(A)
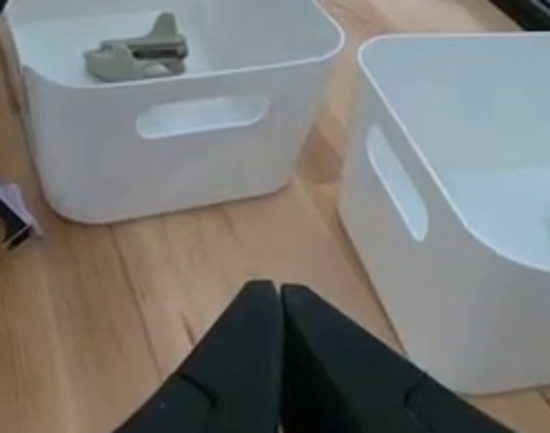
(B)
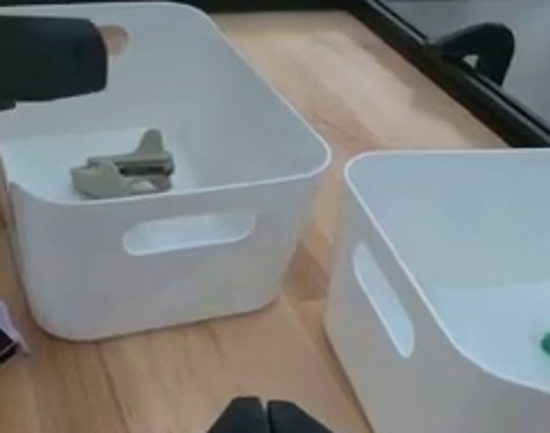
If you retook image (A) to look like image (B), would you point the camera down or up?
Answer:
up
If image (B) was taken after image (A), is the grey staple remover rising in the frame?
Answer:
no
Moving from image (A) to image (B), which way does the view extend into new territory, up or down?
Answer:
up
